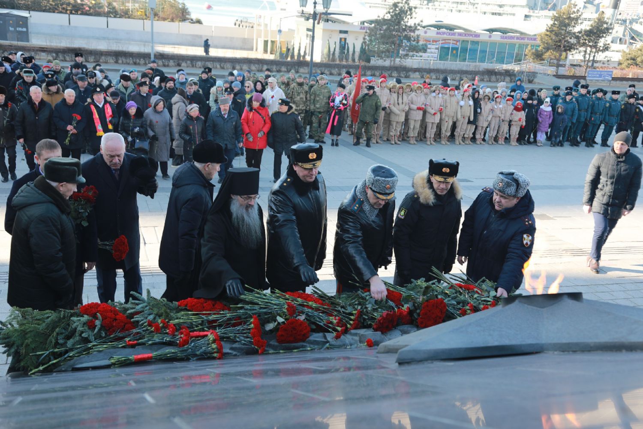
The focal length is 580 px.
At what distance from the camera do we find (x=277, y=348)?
10.3ft

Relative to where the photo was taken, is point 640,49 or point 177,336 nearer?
point 177,336

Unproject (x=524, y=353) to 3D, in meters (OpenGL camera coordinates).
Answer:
(0.70, -0.48, -2.01)

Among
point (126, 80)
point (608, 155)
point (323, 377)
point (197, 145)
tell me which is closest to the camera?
point (323, 377)

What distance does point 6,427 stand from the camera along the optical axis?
167 centimetres

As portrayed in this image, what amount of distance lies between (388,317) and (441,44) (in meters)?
55.3

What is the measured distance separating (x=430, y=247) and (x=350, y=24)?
156 ft

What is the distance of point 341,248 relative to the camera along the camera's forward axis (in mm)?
4520

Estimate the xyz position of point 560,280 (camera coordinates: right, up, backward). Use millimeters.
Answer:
(1312, -362, -3197)

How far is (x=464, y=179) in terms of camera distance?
510 inches

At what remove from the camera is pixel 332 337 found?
3293 mm

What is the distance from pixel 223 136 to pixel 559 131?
12637mm

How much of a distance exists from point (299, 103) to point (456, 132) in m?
5.16

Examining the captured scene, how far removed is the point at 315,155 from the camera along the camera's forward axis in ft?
14.8

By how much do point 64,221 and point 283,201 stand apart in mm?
1597

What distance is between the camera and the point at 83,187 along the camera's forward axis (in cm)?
492

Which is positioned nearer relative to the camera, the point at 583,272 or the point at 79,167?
the point at 79,167

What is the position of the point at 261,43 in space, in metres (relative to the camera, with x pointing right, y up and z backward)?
(-5.71, 16.16, -55.12)

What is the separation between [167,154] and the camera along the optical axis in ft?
36.3

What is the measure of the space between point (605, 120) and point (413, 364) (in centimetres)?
2029

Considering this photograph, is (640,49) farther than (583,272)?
Yes

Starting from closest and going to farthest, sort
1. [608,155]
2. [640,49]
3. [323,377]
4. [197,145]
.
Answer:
[323,377] → [197,145] → [608,155] → [640,49]

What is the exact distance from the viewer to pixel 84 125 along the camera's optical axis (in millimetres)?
10352
